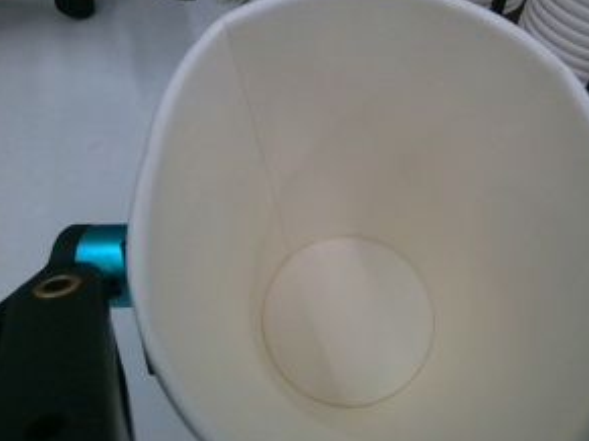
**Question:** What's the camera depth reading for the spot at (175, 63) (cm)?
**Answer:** In this image, the depth of the spot at (175, 63) is roughly 27.0cm.

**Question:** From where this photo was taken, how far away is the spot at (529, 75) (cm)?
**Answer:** The range from the camera to the spot at (529, 75) is 7.4cm.

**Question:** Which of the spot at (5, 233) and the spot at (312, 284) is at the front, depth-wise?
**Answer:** Of the two, the spot at (5, 233) and the spot at (312, 284), the one nearest the camera is the spot at (312, 284).

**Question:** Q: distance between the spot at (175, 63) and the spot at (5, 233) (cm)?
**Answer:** Taking depth into account, the spot at (175, 63) and the spot at (5, 233) are 13.3cm apart.

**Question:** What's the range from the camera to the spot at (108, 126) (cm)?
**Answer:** From the viewpoint of this photo, the spot at (108, 126) is 24.3cm away.

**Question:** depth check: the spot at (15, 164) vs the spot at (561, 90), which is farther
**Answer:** When the spot at (15, 164) and the spot at (561, 90) are compared by camera distance, the farther is the spot at (15, 164).

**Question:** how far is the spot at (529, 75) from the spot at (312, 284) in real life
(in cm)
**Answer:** The distance separating the spot at (312, 284) and the spot at (529, 75) is roughly 8.2cm.

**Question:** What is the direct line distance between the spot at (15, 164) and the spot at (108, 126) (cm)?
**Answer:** The direct distance between the spot at (15, 164) and the spot at (108, 126) works out to 4.9cm.

